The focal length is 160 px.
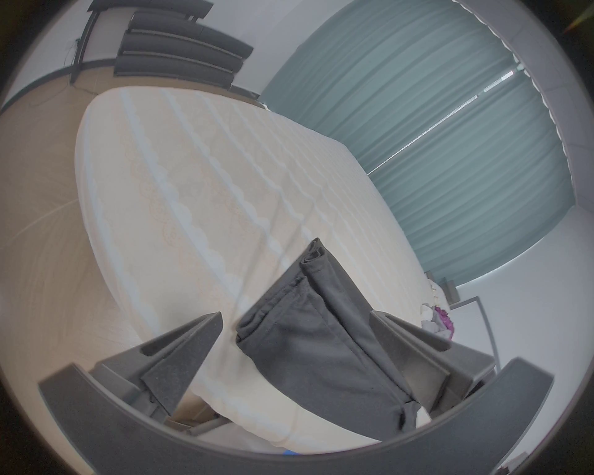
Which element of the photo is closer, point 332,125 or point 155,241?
point 155,241

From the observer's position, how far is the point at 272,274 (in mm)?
183

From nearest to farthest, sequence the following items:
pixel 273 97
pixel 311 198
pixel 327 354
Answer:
pixel 327 354 < pixel 311 198 < pixel 273 97

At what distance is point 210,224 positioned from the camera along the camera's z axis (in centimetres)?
15.6

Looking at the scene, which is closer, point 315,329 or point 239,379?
point 239,379

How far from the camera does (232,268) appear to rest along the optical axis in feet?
0.50

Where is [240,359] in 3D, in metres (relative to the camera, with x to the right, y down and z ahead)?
(-0.048, 0.106, 0.114)

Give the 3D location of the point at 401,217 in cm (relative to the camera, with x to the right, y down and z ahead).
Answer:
(108.5, -21.3, 147.1)

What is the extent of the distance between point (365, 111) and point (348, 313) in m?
1.82

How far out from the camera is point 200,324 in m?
0.07

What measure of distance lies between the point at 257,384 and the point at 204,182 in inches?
8.72

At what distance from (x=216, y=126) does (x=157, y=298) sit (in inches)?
11.13

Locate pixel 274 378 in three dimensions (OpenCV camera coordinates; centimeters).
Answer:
(-2.0, 13.2, 12.1)

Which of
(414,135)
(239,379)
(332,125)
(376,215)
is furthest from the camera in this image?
(332,125)

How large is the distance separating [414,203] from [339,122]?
1136 millimetres

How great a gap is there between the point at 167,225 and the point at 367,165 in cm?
173.5

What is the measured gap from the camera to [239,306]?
0.14m

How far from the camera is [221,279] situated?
0.14m

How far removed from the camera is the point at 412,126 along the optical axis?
109.8 cm

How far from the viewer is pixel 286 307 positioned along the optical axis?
0.16 meters

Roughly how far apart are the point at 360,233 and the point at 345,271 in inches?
7.33

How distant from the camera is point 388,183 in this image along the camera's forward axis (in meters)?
1.41

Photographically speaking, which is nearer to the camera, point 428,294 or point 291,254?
point 291,254
